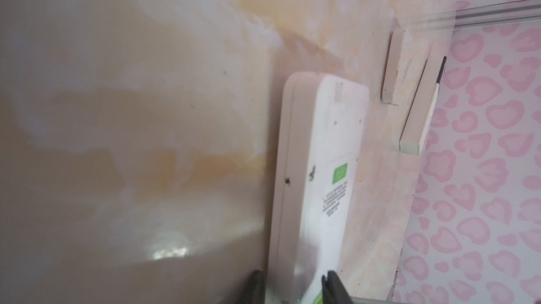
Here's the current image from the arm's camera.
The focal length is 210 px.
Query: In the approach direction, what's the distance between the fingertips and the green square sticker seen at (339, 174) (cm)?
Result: 2.3cm
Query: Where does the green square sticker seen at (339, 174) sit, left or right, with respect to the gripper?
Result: Right
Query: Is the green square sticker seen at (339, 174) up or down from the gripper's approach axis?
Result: Up
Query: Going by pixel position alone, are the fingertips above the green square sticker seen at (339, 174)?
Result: No
